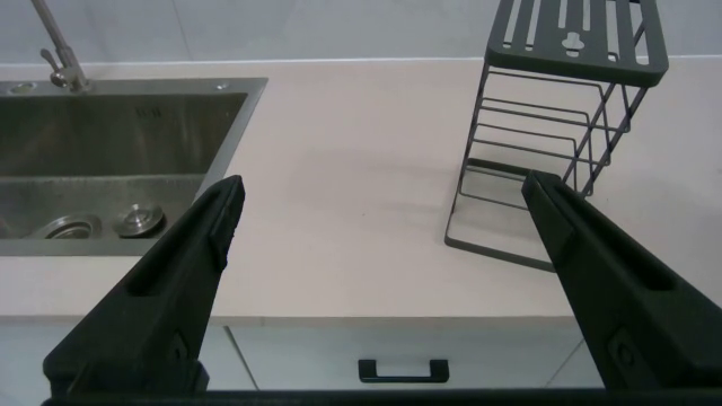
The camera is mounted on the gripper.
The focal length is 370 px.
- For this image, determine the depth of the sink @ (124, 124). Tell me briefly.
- Roughly 658 mm.
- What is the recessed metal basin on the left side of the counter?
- It is a stainless steel sink.
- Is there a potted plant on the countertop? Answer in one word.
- No
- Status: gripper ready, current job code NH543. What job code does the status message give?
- The job code is NH543.
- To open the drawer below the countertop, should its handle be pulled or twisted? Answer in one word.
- Pulled
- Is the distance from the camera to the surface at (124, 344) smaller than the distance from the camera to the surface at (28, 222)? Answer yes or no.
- yes
